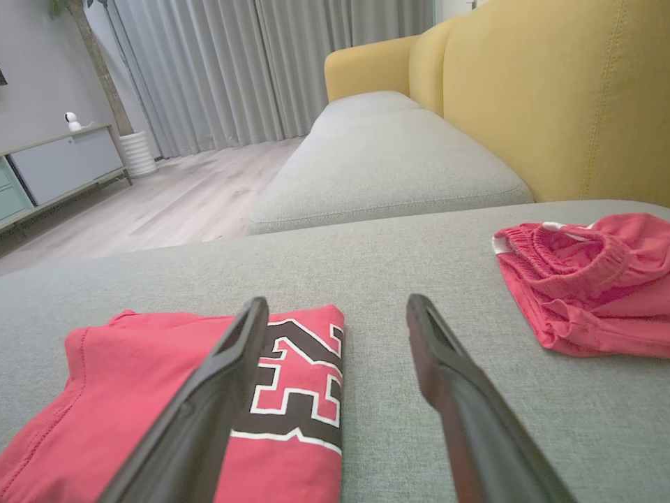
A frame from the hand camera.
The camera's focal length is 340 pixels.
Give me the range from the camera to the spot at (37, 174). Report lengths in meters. 2.09 metres
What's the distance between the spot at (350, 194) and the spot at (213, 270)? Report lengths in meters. 0.34 metres
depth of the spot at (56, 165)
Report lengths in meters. 2.23 metres
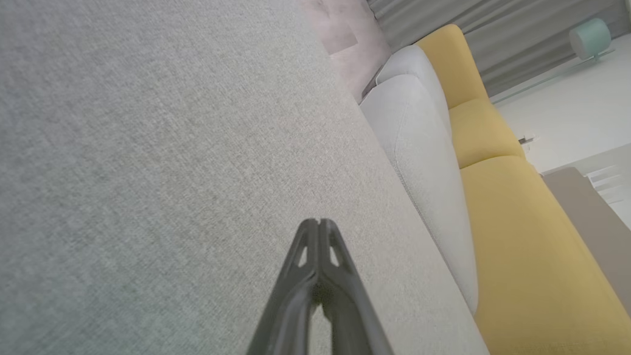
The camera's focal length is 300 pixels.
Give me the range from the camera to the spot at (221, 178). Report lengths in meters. 0.16 metres
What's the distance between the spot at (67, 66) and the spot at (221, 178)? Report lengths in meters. 0.08 metres
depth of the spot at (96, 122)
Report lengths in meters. 0.13 metres
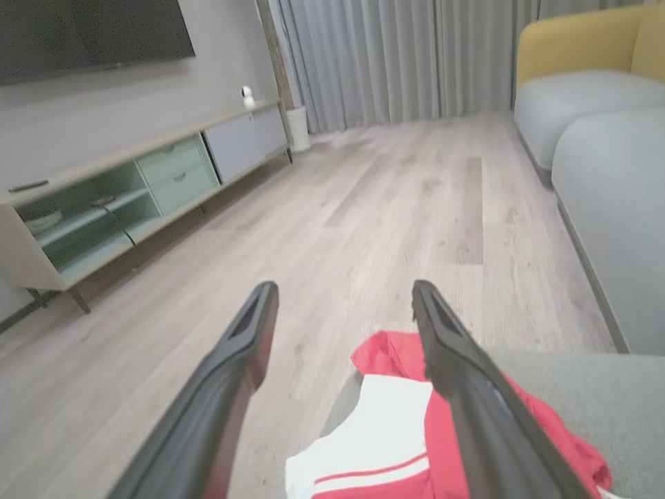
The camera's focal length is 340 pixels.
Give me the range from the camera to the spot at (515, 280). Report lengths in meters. 1.03 metres
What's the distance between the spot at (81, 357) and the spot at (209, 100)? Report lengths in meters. 1.92 metres
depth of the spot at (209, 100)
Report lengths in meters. 2.44 metres
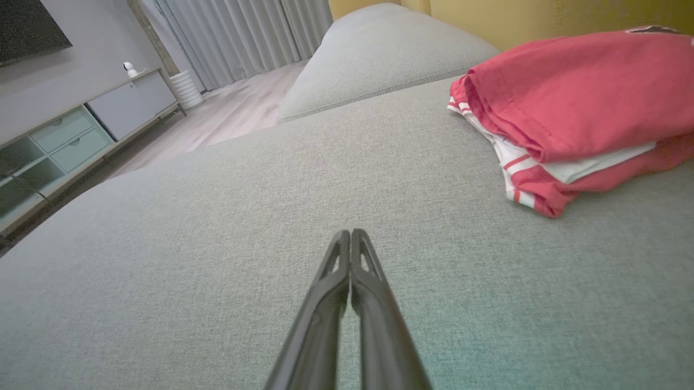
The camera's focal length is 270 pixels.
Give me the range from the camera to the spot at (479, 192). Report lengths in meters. 0.19 metres
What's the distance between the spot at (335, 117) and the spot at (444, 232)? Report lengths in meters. 0.26 metres
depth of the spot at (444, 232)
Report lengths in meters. 0.18 metres
